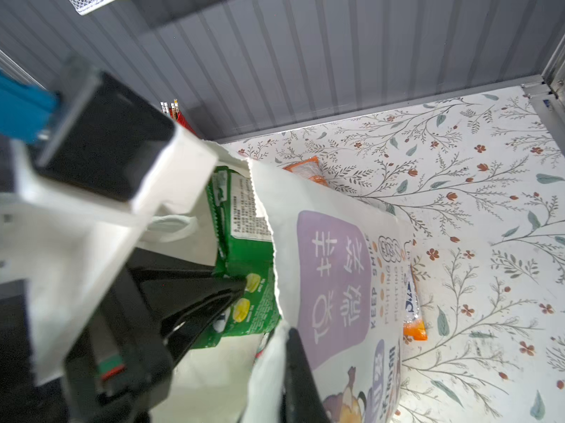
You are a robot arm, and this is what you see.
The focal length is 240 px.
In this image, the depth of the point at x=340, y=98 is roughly 56.9 centimeters.
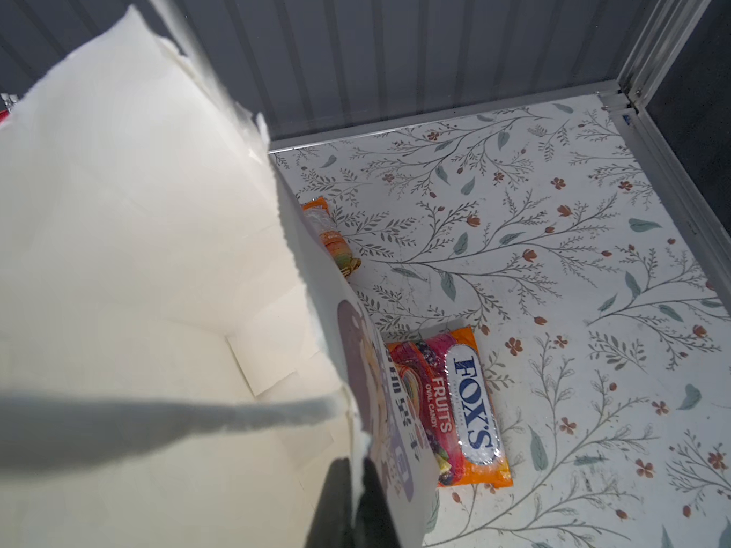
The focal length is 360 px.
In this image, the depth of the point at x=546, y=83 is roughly 54.8 centimeters.
